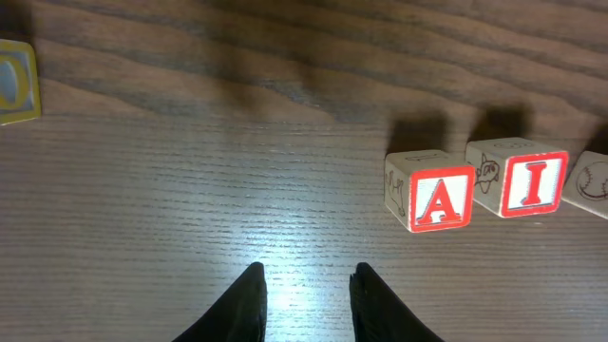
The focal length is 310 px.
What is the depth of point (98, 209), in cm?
14.7
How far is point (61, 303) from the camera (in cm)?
16.0
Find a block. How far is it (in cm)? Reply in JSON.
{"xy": [429, 179], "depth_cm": 13.0}
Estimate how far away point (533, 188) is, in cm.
13.8
